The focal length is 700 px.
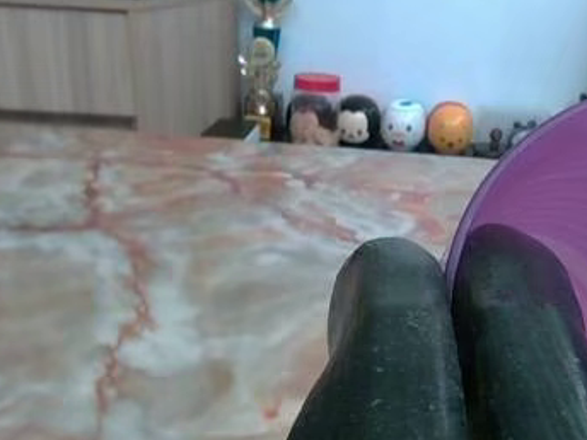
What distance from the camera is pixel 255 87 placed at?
4.983ft

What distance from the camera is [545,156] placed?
115 mm

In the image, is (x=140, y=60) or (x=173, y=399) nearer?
(x=173, y=399)

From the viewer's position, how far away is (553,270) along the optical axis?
0.085 m

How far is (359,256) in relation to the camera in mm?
95

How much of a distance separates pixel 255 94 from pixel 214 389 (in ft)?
3.864

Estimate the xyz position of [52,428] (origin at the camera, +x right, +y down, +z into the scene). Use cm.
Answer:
(-12.5, 11.0, 37.9)

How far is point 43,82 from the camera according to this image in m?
1.080

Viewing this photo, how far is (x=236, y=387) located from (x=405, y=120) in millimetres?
1145

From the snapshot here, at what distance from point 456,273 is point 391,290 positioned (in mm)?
15

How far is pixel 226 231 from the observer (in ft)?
2.114

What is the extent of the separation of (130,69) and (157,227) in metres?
0.477

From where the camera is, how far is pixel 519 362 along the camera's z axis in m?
0.066

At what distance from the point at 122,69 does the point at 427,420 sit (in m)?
1.053

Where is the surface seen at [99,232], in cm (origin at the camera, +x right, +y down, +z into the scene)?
(-16.9, 1.2, 63.8)

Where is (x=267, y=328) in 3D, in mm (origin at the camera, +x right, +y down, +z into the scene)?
(-18, 74, 474)

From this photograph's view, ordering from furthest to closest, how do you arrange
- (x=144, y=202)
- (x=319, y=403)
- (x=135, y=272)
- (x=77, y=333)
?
(x=144, y=202), (x=135, y=272), (x=77, y=333), (x=319, y=403)

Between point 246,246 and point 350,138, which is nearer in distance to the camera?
point 246,246

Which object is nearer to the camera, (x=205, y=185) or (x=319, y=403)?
(x=319, y=403)

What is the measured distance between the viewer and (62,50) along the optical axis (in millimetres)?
1058

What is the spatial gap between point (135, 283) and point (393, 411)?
497 mm

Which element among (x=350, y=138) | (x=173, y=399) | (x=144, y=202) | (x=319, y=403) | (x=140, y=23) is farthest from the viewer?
(x=350, y=138)

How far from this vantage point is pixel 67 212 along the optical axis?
0.684 m
